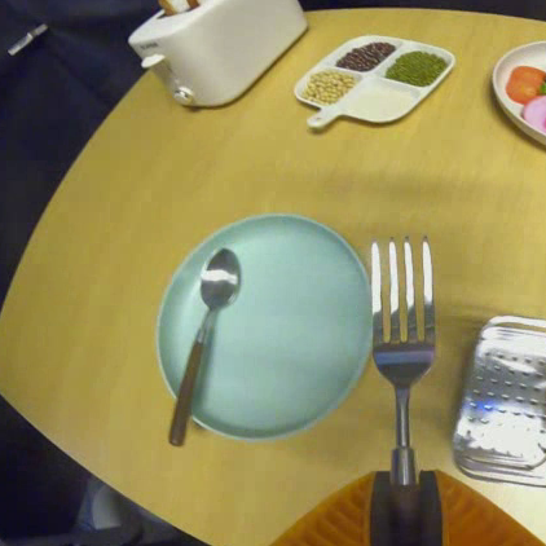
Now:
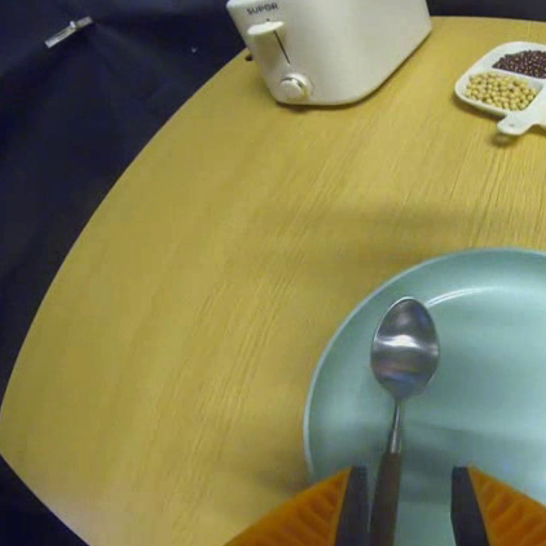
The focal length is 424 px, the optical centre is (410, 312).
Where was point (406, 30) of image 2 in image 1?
[275, 37]
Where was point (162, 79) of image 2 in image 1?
[110, 69]
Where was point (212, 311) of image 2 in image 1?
[126, 265]
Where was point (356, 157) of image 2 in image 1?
[221, 149]
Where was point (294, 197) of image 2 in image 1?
[179, 183]
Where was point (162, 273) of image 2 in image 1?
[98, 241]
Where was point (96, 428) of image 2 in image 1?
[58, 352]
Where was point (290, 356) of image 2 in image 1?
[165, 292]
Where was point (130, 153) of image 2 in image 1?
[86, 135]
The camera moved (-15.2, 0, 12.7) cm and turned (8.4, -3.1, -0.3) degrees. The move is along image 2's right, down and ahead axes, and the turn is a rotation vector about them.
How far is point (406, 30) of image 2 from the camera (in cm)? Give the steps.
Same point in image 1: (275, 37)
Lens distortion: too large to triangulate
Estimated depth ≈ 37.1 cm
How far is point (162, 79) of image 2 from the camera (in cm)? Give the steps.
Same point in image 1: (110, 69)
Lens distortion: too large to triangulate
Estimated depth ≈ 64.3 cm
